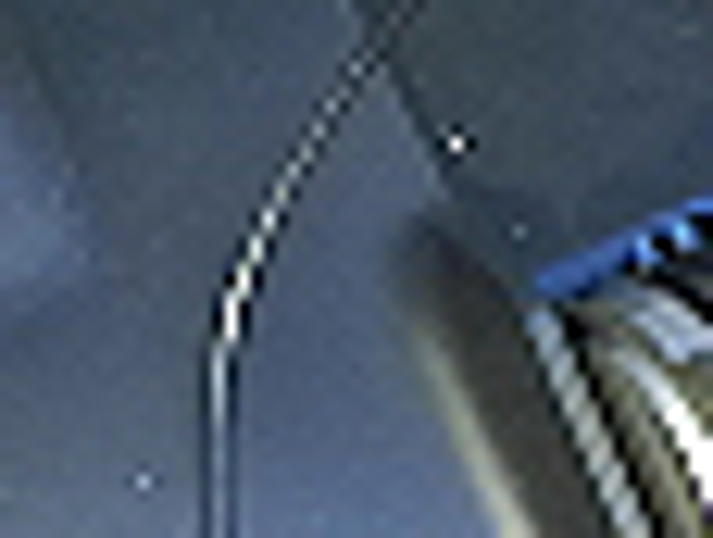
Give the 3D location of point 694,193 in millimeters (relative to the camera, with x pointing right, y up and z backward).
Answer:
(147, 33, -473)

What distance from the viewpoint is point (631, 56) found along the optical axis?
49.0 centimetres

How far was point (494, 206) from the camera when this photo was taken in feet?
1.515

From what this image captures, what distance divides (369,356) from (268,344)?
0.036 metres

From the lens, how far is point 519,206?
463 millimetres

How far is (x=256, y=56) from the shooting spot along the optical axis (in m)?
0.441

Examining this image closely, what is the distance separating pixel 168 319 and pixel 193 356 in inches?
0.64

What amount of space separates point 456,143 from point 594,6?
9.7cm

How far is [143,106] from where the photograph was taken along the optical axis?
0.432m

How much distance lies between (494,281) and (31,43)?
0.636 ft

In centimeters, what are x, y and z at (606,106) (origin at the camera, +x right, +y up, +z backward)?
(11.0, 7.1, -48.2)

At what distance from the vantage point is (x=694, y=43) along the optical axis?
0.495m

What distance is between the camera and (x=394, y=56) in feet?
1.581

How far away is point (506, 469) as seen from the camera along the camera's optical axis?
400 mm

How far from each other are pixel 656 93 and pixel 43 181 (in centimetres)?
25.7

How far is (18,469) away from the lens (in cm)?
39.7

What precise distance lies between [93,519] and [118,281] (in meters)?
0.083

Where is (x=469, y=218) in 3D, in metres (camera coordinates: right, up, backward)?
(0.044, 0.019, -0.431)
